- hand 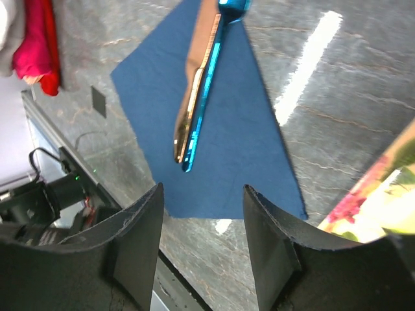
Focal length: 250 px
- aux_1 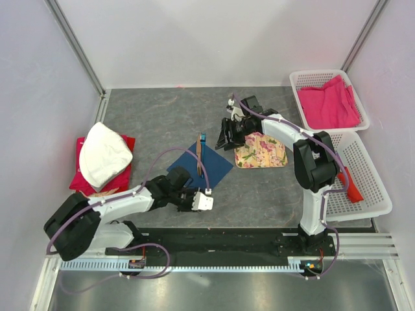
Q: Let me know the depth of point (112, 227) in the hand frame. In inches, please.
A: 3.4
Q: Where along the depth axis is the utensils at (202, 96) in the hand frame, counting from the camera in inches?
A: 8.9
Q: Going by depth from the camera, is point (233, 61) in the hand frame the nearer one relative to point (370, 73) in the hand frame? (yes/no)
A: no
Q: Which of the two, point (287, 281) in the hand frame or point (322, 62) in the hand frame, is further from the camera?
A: point (322, 62) in the hand frame
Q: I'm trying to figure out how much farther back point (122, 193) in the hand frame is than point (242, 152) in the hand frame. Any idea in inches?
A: 8.4
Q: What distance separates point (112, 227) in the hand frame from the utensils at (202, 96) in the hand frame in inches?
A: 6.4
